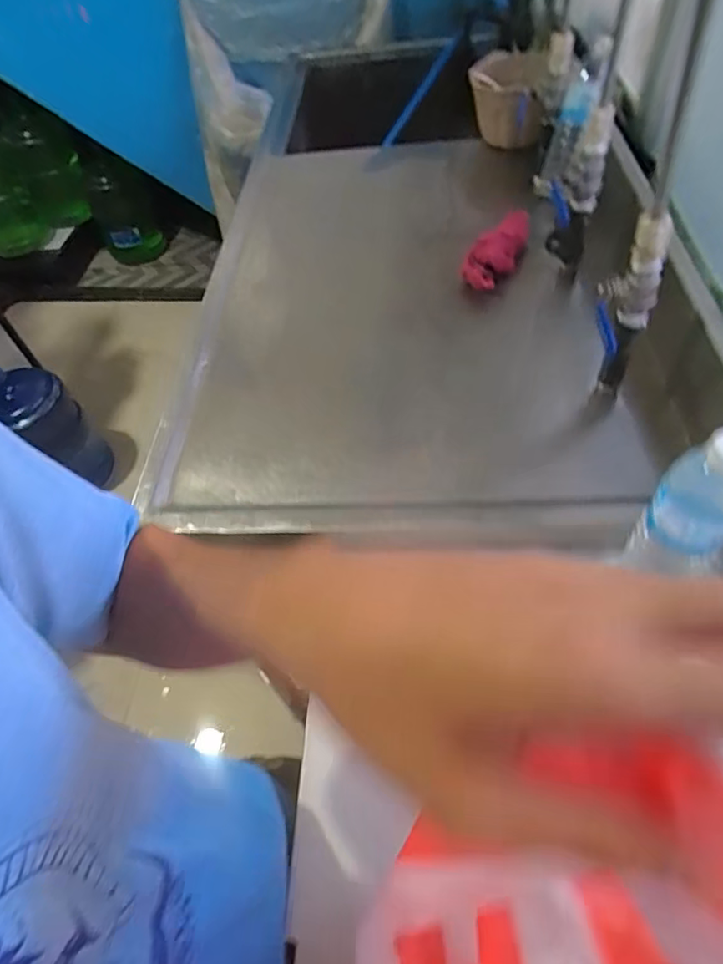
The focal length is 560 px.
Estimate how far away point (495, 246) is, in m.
0.779
